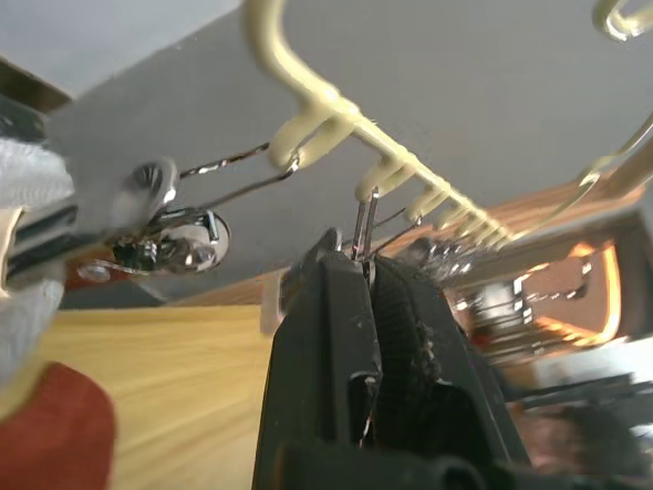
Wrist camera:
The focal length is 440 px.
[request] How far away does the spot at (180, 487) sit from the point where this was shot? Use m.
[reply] About 0.308 m.
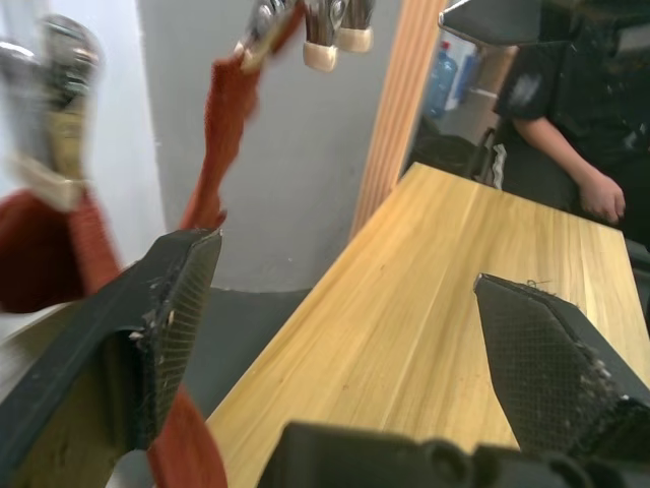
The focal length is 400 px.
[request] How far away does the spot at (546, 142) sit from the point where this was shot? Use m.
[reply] About 0.952 m.
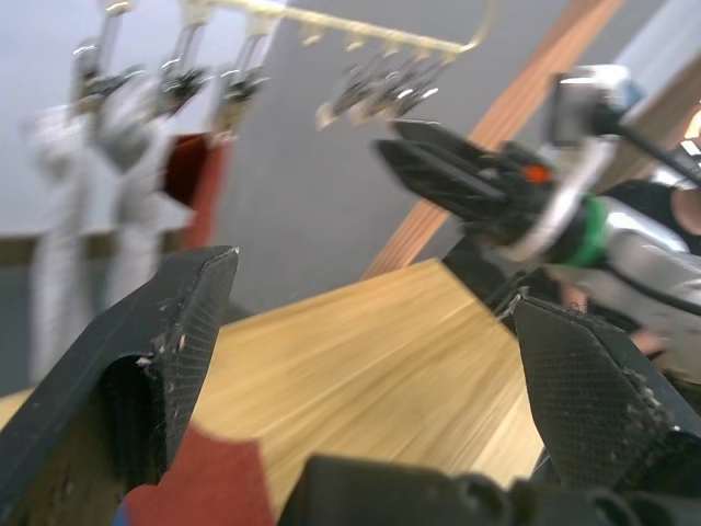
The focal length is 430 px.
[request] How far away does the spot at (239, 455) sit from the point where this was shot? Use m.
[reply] About 0.313 m.
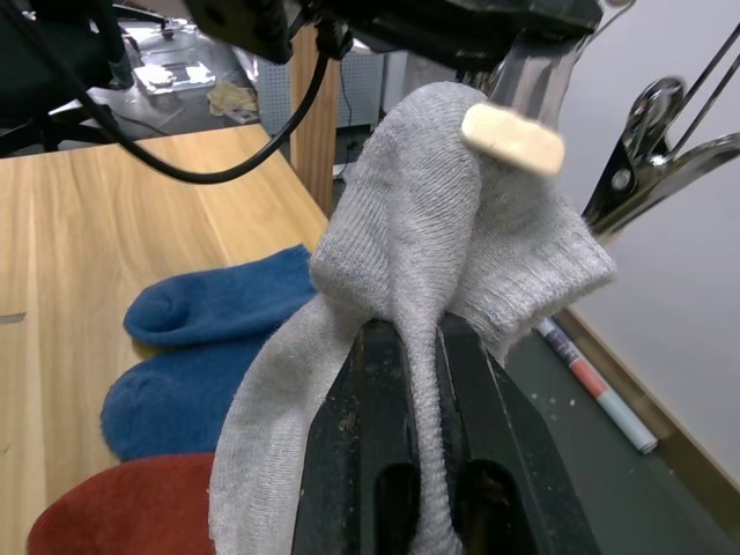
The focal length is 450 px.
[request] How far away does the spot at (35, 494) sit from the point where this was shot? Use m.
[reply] About 0.237 m.
